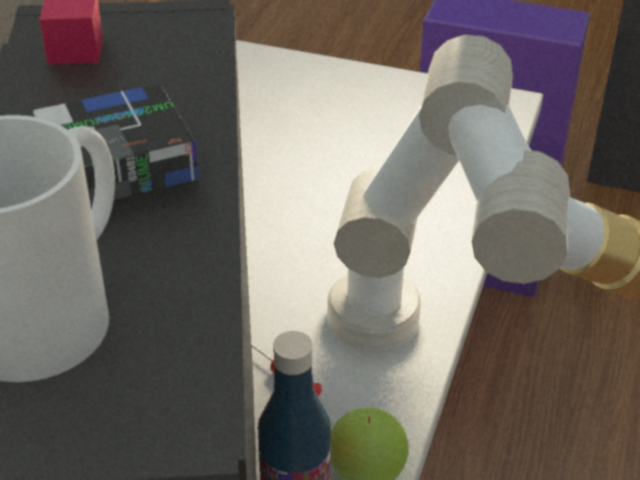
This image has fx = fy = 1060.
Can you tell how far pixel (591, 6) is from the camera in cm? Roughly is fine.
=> The camera is 316cm from pixel (591, 6).
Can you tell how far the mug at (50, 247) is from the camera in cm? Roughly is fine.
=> It's 48cm away.
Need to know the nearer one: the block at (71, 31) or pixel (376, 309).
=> The nearer one is the block at (71, 31).
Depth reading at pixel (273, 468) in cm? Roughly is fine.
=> The camera is 86cm from pixel (273, 468).
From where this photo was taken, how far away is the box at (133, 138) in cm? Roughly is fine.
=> Roughly 63cm.
